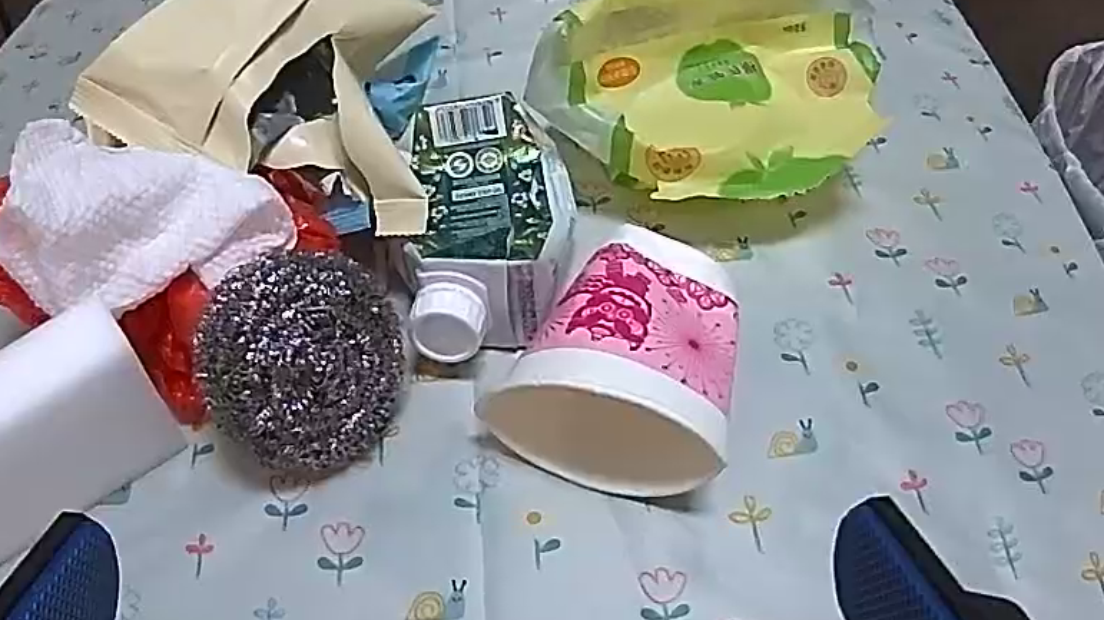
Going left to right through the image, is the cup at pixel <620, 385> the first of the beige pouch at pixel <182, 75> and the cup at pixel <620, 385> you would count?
No
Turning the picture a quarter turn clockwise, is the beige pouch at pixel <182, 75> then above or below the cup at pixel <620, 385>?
Above
